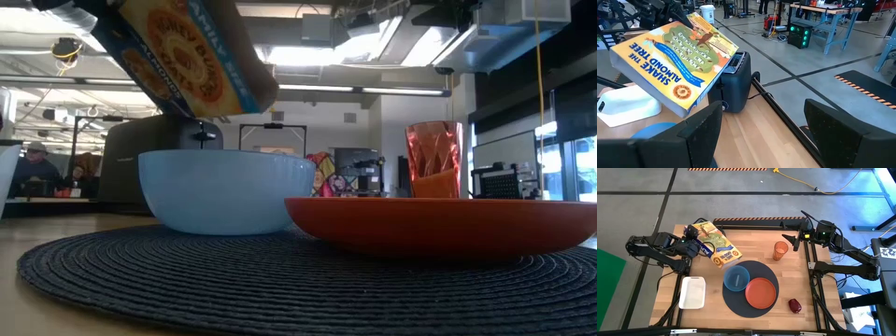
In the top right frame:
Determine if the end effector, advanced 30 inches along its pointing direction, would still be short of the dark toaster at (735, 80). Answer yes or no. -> No
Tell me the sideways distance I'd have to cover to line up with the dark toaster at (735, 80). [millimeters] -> Left 48 millimeters
